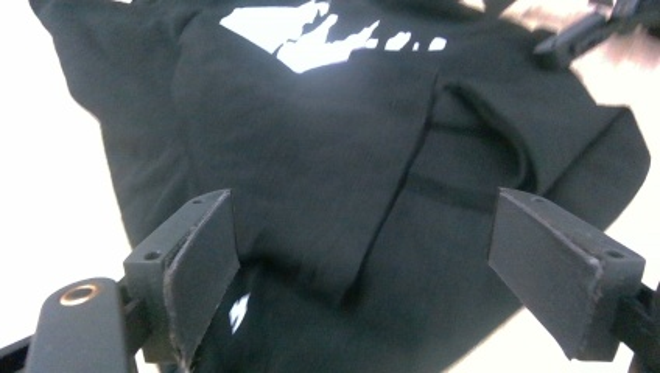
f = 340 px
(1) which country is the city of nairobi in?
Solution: kenya
(2) What's the extra depth of the shirt at (312, 140) beyond the spot at (405, 257) (metres)?
Solution: 0.030
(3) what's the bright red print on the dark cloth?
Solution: the print on the dark cloth is white, not red.
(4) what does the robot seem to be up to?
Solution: it looks like it's handling a dark garment, maybe to fold or straighten it.
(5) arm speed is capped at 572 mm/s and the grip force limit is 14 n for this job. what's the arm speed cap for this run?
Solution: 572 mm/s
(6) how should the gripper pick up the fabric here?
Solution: pinch a loose edge and lift gently
